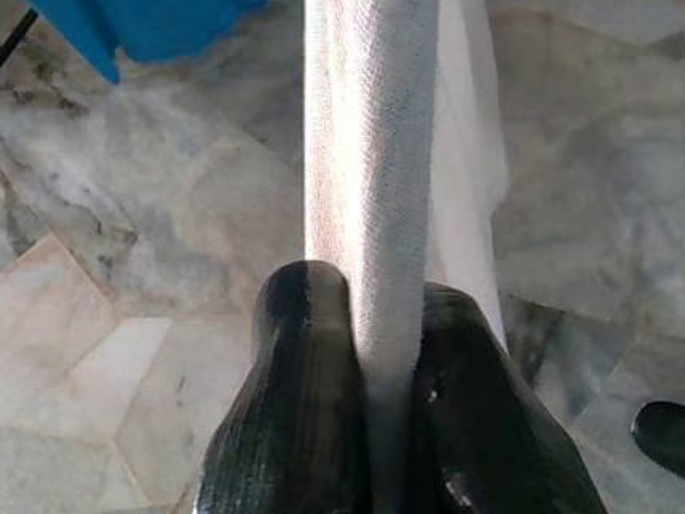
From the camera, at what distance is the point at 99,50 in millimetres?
954

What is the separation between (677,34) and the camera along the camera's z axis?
936 millimetres

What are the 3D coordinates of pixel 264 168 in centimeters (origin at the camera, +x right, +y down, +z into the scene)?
(-11.6, -13.0, 93.8)

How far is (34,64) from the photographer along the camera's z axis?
1.120 m

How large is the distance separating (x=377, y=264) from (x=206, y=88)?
40.26 inches

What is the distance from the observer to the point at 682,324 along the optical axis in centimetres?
74.4

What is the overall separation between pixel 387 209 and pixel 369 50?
1.6 cm

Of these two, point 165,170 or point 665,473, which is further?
point 165,170

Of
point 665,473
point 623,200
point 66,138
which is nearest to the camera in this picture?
point 665,473

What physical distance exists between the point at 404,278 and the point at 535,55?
3.227 feet

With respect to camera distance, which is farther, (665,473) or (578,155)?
(578,155)

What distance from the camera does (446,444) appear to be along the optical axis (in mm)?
61

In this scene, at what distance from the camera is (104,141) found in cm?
101.1

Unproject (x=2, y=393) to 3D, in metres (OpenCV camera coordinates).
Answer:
(-0.461, 0.185, 0.846)

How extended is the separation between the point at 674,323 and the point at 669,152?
24.6 cm

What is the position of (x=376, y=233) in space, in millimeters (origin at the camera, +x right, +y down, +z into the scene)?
(3, -2, 65)

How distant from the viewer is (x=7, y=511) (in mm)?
772

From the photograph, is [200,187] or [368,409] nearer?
[368,409]

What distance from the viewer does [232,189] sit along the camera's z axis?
0.931 meters

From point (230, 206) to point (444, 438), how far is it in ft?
2.882

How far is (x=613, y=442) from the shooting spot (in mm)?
696

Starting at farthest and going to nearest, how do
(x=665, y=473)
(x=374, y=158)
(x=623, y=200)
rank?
(x=623, y=200) > (x=665, y=473) > (x=374, y=158)

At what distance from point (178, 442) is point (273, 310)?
76.3 cm
